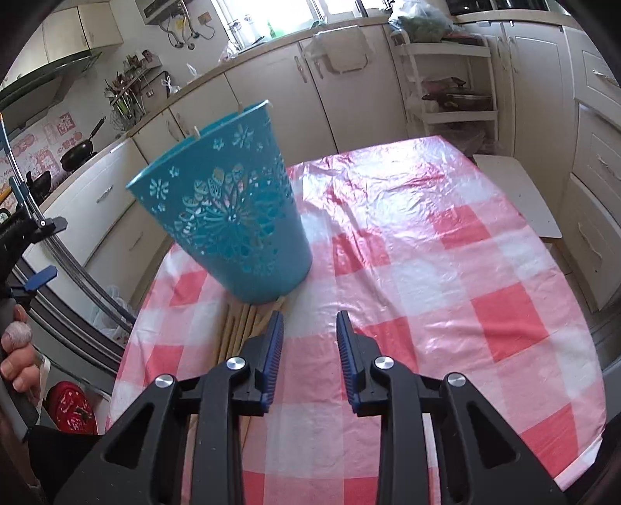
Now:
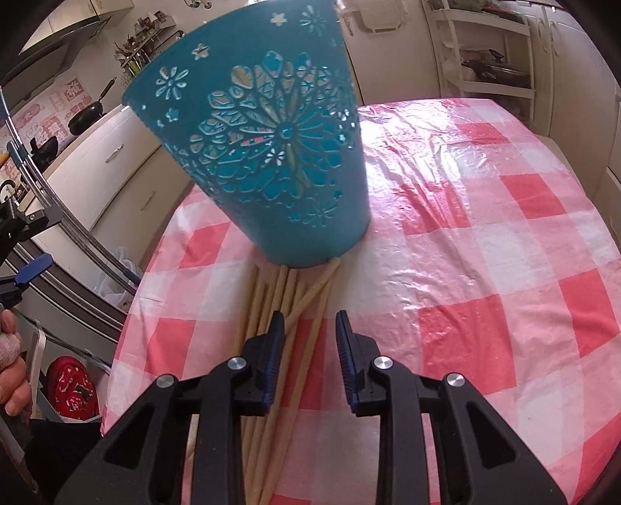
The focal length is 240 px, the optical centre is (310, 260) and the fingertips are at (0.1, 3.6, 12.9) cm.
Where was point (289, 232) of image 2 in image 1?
[245, 279]
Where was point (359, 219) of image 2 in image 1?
[301, 266]
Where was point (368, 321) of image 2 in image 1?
[303, 341]
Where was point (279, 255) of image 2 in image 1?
[242, 296]
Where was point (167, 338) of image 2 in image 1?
[161, 360]
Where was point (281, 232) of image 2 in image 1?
[240, 280]
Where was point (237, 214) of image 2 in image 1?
[209, 268]
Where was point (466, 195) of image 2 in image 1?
[392, 237]
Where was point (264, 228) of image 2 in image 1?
[229, 277]
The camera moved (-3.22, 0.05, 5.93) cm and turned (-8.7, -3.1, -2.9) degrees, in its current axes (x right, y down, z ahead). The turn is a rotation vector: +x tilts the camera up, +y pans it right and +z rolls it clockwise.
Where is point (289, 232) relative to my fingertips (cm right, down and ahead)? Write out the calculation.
Match in image 1: (245, 279)
Lens distortion: too large to triangulate
Depth by eye ≈ 14.2 cm
Right of the camera = (x − centre x) × depth ÷ focal length = (289 − 310) × 14.2 ÷ 240 = -1.2 cm
Down from the camera = (y − centre y) × depth ÷ focal length = (232 − 260) × 14.2 ÷ 240 = -1.7 cm
From the fingertips = (right, down, depth) − fingertips = (-1.2, -1.7, 14.2) − (0.1, 3.6, 12.9) = (-1.3, -5.3, 1.3) cm
Would closing now pinch that exact spot? no
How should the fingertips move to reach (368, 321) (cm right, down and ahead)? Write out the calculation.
Match in image 1: (303, 341)
Lens distortion: small
With the camera's turn undone = (303, 341) rotated by (8.7, 3.1, 2.9) degrees = (313, 302)
Disparity in x = 313 − 368 = -55 px
Pixels from centre = 313 − 310 = 3 px
Depth = (focal length × move right − pixels from centre × move ahead) ÷ disparity = (240 × (-3.22) − 3 × 5.93) ÷ (-55) = (-772.8 − 17.79) ÷ (-55) = -790.59 ÷ (-55) = 14.4 cm
Right of the camera ≈ 3.6 cm
Down from the camera ≈ 3.8 cm
From the fingertips = (right, down, depth) − fingertips = (3.6, 3.8, 14.4) − (0.1, 3.6, 12.9) = (3.5, 0.2, 1.5) cm
Would closing now pinch that exact spot? maybe
